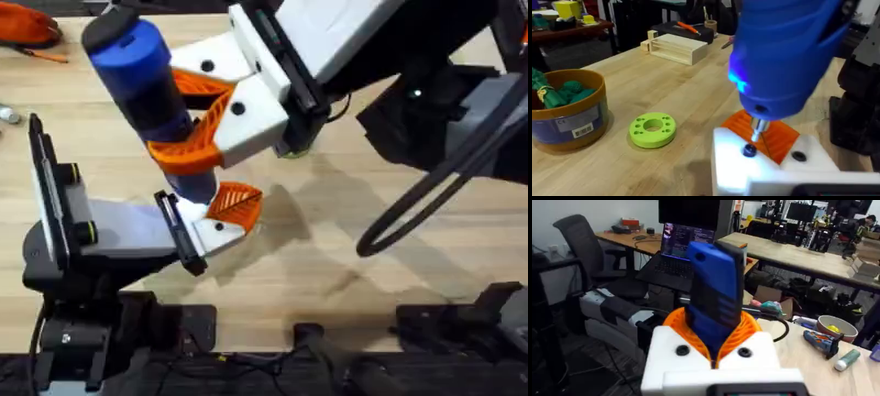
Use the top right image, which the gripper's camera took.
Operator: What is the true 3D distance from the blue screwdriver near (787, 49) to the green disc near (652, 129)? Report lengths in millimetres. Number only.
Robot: 347
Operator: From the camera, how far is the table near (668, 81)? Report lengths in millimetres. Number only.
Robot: 572
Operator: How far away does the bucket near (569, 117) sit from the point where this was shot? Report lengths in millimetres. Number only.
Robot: 304
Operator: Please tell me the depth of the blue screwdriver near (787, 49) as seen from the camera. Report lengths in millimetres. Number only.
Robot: 95
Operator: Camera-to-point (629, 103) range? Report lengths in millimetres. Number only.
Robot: 477
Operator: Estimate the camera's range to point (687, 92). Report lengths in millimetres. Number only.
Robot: 530
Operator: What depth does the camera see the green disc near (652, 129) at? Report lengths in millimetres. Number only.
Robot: 399
